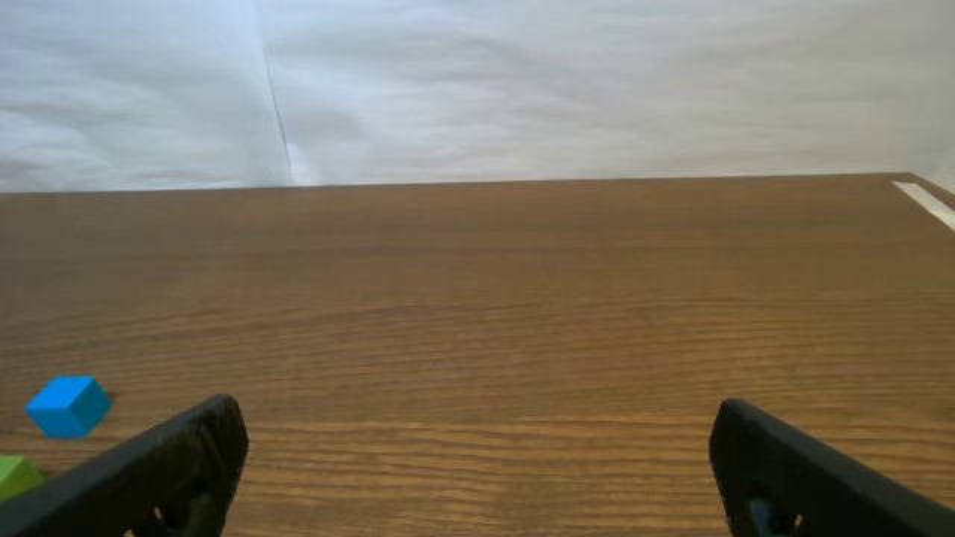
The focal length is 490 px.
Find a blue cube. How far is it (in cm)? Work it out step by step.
Location: (67, 403)
Opposite edges: (50, 383), (90, 431)
Apparent size = √((90 − 50)² + (431 − 383)²) = 62 px
Actual size ≈ 4.0 cm
Distance from the camera = focal length × actual size ÷ apparent size = 490 × 4.0 ÷ 62 = 31.6 cm
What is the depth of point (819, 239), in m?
0.496
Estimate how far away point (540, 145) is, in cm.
60.6
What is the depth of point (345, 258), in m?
0.479
